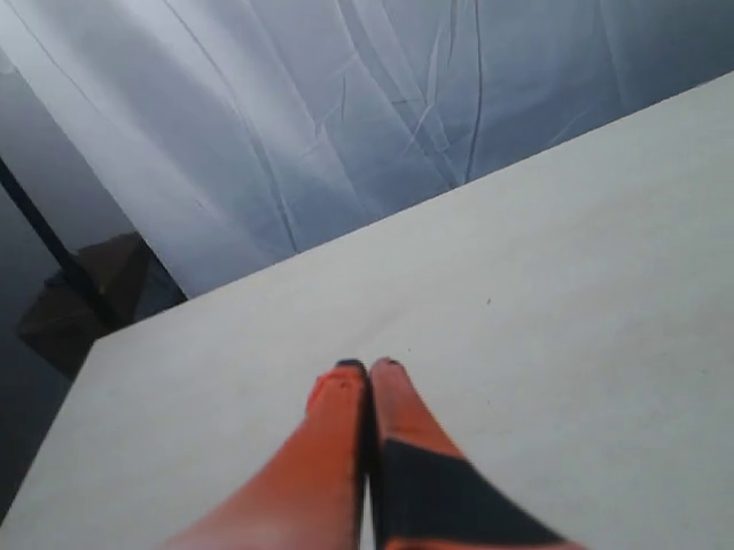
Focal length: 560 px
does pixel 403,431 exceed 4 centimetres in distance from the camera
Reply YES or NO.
YES
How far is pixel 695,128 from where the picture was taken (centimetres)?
About 60.2 centimetres.
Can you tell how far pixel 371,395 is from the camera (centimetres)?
The camera is 10.0 centimetres from pixel 371,395.
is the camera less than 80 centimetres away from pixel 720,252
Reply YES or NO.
YES
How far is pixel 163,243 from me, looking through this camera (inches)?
Pixel 163,243 sits about 32.4 inches away.
